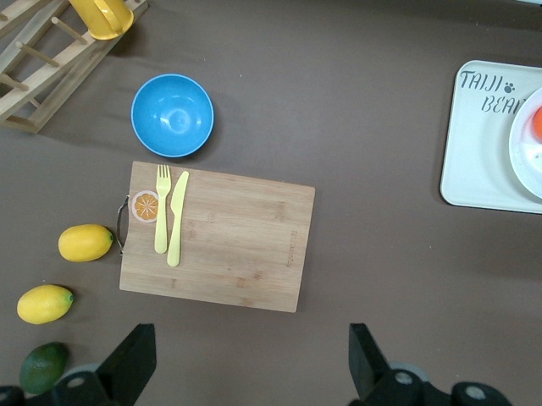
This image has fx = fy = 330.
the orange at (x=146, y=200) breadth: 4.7cm
